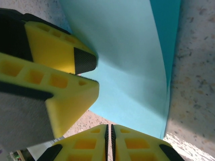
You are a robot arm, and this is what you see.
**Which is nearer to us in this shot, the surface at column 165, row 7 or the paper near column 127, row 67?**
surface at column 165, row 7

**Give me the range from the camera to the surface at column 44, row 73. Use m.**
0.070

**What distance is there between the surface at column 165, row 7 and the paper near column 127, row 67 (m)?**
0.046

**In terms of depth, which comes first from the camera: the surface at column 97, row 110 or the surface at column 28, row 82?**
surface at column 28, row 82

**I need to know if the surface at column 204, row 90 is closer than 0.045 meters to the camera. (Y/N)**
N.

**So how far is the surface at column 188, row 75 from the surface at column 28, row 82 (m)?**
0.086

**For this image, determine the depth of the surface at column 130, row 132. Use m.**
0.075

